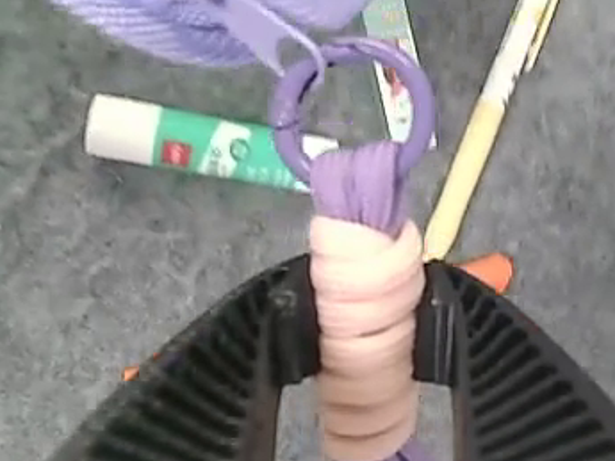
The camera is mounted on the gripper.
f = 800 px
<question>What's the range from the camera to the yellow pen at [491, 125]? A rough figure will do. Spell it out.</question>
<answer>Twelve inches</answer>
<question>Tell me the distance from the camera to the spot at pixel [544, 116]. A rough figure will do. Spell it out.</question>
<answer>Twelve inches</answer>
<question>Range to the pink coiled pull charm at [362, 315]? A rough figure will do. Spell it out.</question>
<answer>Five inches</answer>
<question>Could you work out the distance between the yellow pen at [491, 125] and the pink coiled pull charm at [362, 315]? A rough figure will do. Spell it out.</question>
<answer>Seven inches</answer>
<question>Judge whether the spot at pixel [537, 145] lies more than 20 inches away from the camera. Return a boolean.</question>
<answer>False</answer>
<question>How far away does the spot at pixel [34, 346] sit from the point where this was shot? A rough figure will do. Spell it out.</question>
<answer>Twelve inches</answer>
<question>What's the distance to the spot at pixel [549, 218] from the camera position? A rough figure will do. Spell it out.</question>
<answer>Twelve inches</answer>
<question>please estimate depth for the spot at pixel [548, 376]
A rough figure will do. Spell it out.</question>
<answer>Four inches</answer>
